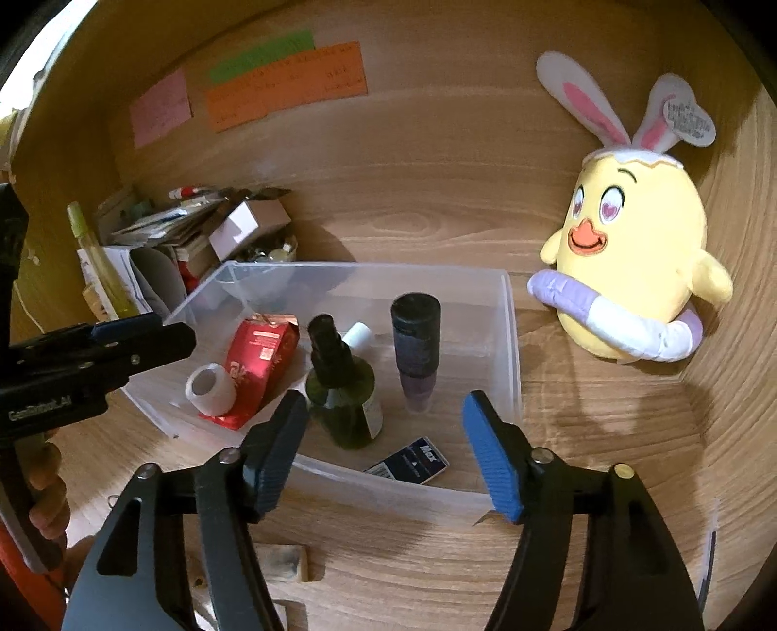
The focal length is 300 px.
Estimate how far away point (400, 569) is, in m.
0.125
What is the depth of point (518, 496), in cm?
6.1
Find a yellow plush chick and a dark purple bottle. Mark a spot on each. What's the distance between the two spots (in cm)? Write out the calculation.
Yellow plush chick: at (632, 237), depth ≈ 14.1 cm
Dark purple bottle: at (413, 312), depth ≈ 15.0 cm
Difference in the image plane ≈ 15.8 cm
Depth difference = 15.0 − 14.1 = 0.9 cm
Total distance = √(difference in the image plane² + depth difference²) = √(15.8² + 0.9²) = 15.8 cm
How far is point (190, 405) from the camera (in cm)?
21.9
